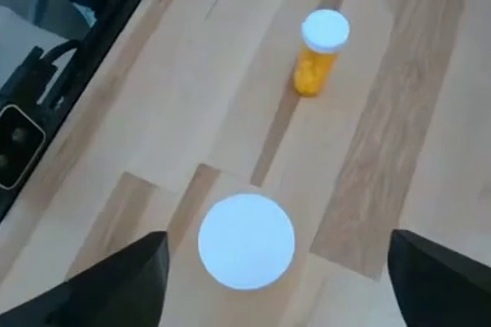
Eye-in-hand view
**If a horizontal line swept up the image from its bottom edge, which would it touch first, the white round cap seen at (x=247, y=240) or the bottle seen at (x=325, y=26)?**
the white round cap

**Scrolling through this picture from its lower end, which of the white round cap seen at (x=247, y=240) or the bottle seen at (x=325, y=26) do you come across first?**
the white round cap

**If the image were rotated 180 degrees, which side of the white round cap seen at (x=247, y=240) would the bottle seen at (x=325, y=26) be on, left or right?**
left

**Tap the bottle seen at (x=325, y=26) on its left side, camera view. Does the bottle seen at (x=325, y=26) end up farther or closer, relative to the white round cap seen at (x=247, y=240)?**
farther

